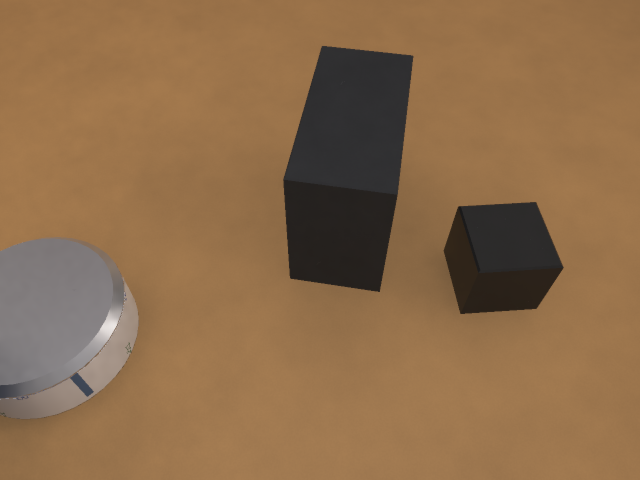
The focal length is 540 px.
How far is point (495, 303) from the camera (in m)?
0.281
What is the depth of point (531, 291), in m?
0.274
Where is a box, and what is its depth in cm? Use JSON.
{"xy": [347, 168], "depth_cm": 23.9}
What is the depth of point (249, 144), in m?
0.365
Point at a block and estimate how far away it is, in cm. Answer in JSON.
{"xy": [500, 257], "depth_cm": 26.0}
